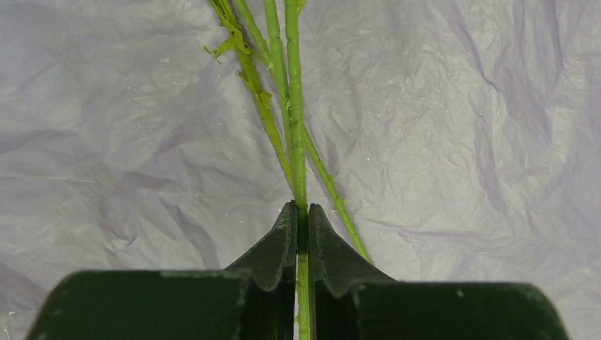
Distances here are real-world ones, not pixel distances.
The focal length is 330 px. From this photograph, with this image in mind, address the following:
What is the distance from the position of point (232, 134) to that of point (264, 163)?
0.02 m

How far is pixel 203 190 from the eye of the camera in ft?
0.61

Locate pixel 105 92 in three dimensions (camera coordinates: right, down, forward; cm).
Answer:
(-10.4, -4.1, 17.6)

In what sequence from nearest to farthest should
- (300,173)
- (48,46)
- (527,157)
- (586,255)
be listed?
1. (300,173)
2. (48,46)
3. (527,157)
4. (586,255)

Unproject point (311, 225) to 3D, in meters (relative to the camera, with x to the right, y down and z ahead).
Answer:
(0.004, 0.019, 0.114)

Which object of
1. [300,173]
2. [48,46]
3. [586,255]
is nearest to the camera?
[300,173]

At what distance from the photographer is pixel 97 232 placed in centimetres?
17.9

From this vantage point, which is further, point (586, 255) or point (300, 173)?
point (586, 255)

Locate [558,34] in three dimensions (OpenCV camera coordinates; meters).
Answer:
(0.148, -0.078, 0.183)

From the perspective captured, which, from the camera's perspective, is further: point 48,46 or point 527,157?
point 527,157

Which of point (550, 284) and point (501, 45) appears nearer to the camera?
point (501, 45)

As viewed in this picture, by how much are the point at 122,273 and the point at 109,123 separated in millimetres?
171

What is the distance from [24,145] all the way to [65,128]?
0.02 metres

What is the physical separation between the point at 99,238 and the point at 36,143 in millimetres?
61

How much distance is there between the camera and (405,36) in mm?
176

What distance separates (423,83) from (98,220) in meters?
0.19

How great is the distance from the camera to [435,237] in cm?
21.0

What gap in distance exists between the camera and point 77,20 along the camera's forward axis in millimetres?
167

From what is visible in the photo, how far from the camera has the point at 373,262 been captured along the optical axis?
212mm

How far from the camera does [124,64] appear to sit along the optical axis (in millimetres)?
174

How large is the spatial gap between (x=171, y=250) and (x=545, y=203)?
0.776ft

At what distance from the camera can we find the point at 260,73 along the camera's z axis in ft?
0.57

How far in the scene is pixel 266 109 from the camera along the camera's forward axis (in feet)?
0.59
